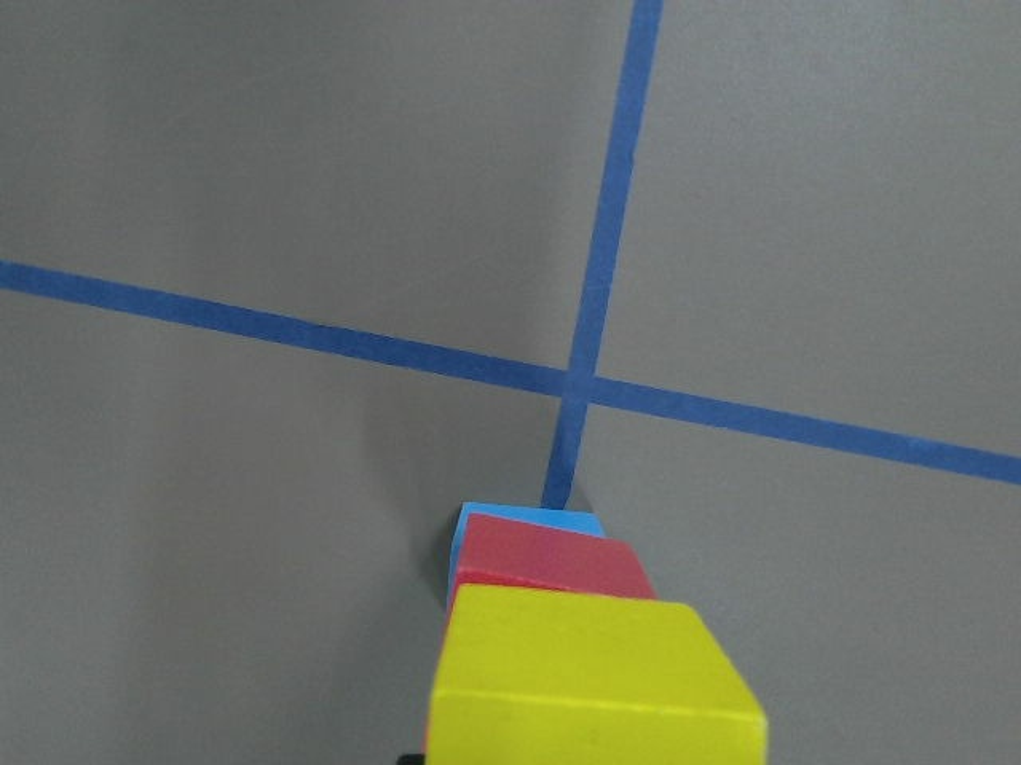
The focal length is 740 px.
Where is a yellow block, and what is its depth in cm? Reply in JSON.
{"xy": [551, 678], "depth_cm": 12.8}
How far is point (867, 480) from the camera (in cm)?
27.2
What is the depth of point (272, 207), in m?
0.261
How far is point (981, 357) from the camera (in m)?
0.267
